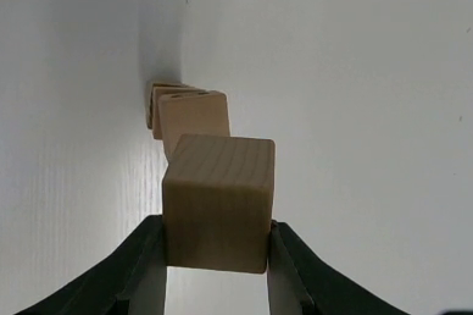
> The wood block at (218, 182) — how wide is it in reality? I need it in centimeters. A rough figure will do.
approximately 3 centimeters
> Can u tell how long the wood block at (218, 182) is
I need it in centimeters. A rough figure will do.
approximately 4 centimeters
